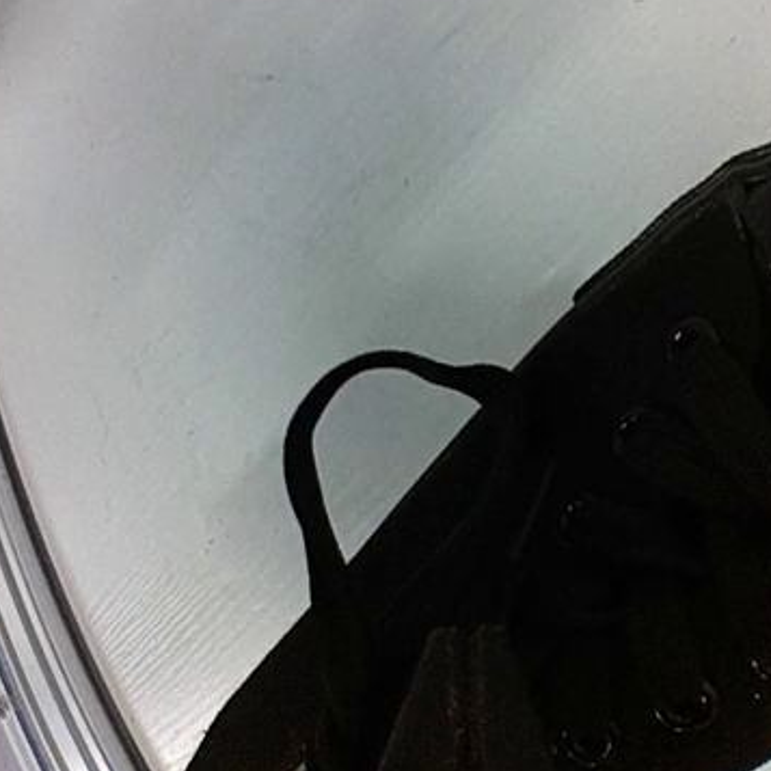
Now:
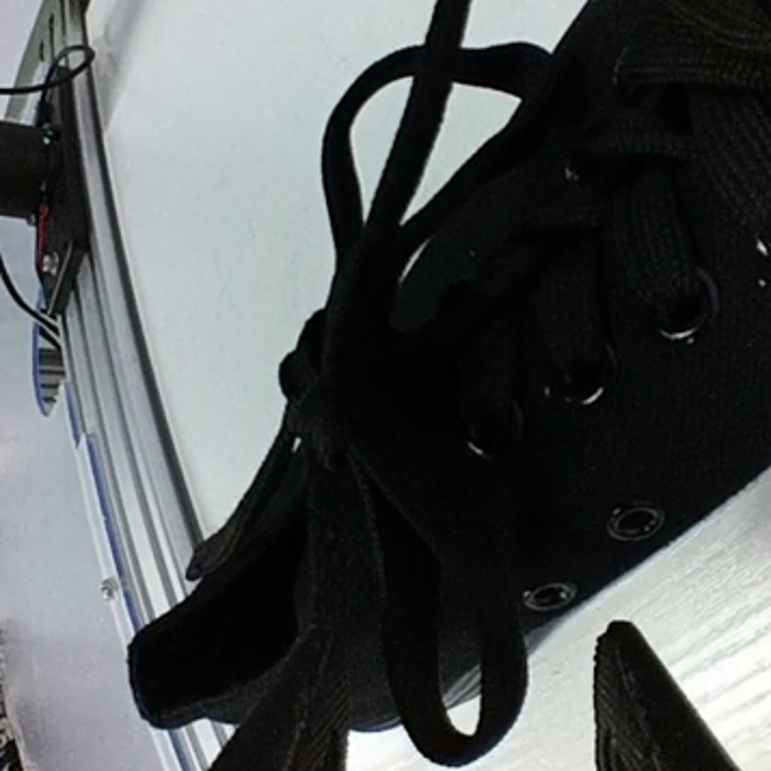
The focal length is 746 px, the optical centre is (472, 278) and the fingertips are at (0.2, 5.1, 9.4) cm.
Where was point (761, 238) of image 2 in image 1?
[760, 664]
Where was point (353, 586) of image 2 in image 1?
out of view
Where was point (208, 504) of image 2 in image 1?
[106, 649]
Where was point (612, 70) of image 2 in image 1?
[608, 446]
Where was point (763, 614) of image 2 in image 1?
out of view
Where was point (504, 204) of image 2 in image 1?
[487, 576]
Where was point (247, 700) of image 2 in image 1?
out of view
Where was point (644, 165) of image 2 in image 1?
[653, 578]
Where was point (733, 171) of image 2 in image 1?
[740, 603]
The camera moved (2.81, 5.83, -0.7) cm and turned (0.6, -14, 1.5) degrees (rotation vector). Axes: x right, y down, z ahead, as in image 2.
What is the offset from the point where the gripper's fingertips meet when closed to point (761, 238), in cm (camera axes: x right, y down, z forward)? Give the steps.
In image 1: (760, 664)
Lens distortion: too large to triangulate
Depth ≈ 8.3 cm
Right of the camera ≈ 3.4 cm
Down from the camera ≈ -0.5 cm
Offset = (right, down, depth) - fingertips = (3.4, -0.5, 8.3) - (0.2, 5.1, 9.4) = (3.2, -5.6, -1.1) cm
Would closing now pinch that exact spot? no
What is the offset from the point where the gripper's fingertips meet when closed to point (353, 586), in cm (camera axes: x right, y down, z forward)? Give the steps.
In image 1: out of view, so can't triangulate
Depth ≈ 10.7 cm
Right of the camera ≈ -1.8 cm
Down from the camera ≈ 4.7 cm
Offset = (right, down, depth) - fingertips = (-1.8, 4.7, 10.7) - (0.2, 5.1, 9.4) = (-2.0, -0.4, 1.3) cm
Would closing now pinch that exact spot? maybe
